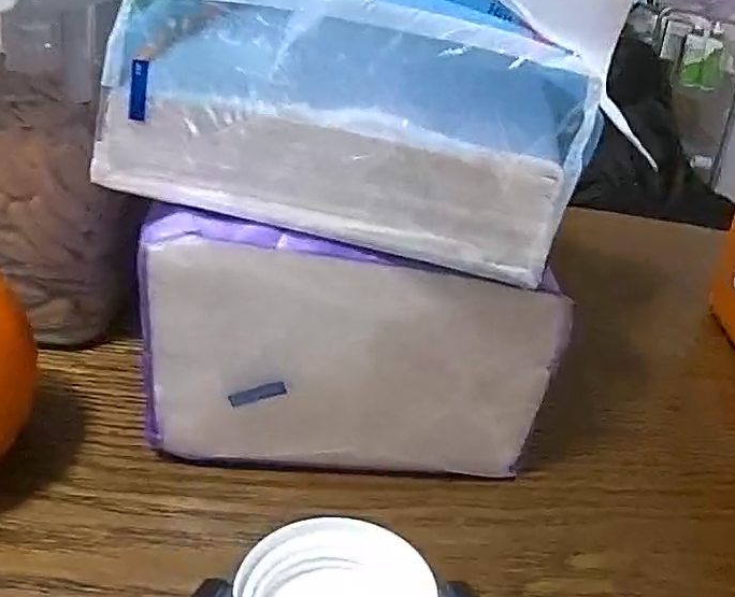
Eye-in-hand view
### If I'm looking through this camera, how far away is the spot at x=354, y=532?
15.7 centimetres

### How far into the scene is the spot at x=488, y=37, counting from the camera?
15.2 centimetres

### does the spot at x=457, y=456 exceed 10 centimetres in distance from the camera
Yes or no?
yes

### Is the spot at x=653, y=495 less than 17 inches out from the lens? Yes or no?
yes

